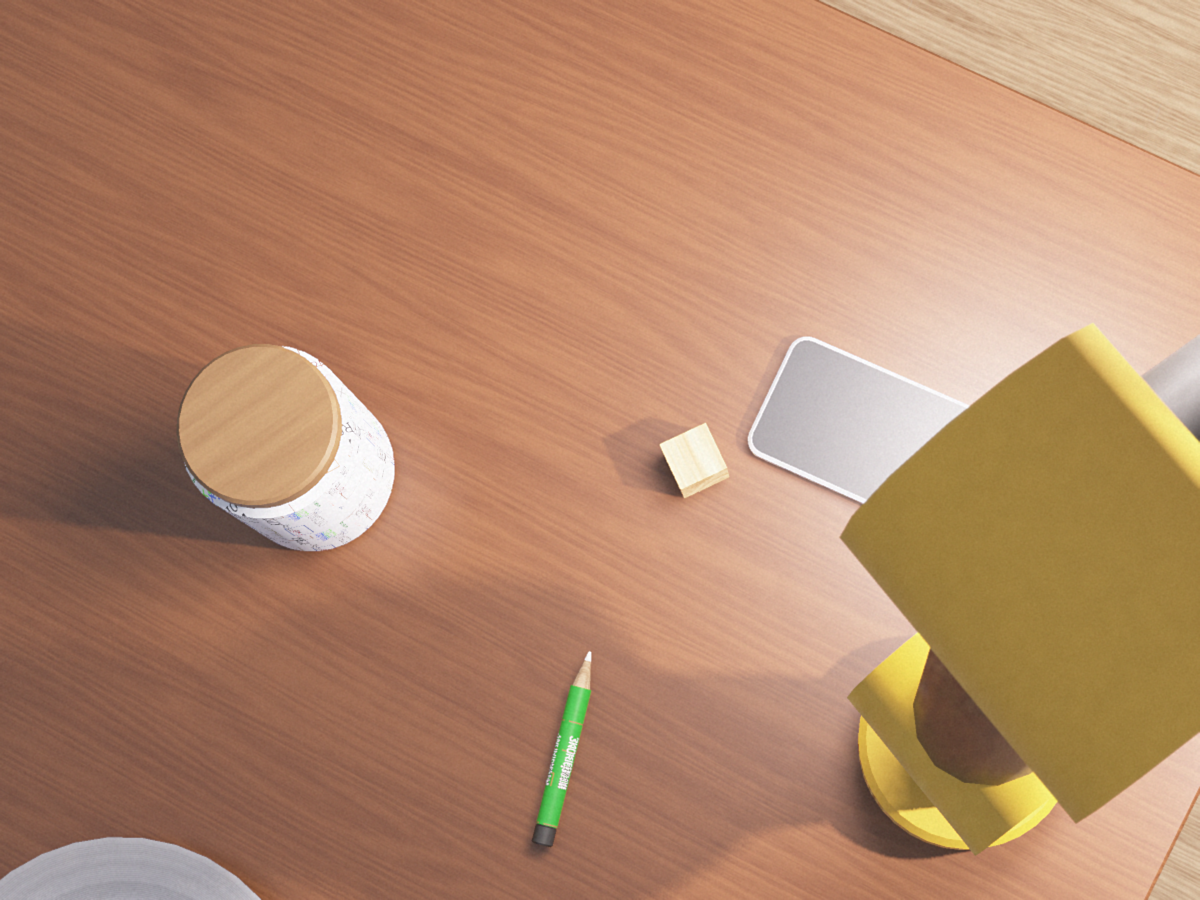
1. How far does the camera sit from the spot at [587, 55]? [cm]
130 centimeters
2. what depth is the jar at [284, 447] at
[cm]
114 centimeters
3. How long would a straight line from the spot at [718, 576] to the jar at [284, 447] be? [cm]
25 centimeters
